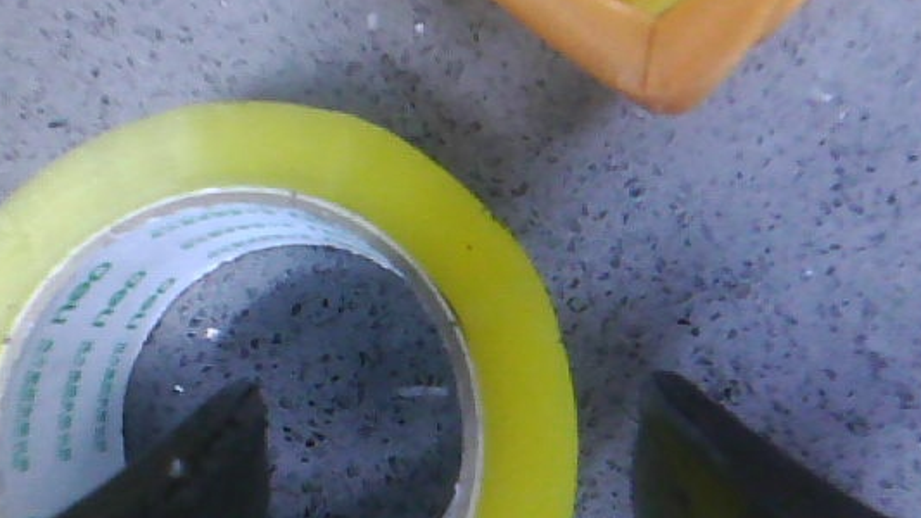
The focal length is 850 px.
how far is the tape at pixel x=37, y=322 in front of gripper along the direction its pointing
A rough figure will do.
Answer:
approx. 3 cm
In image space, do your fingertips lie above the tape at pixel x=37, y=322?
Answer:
no
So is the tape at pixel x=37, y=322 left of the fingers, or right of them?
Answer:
left
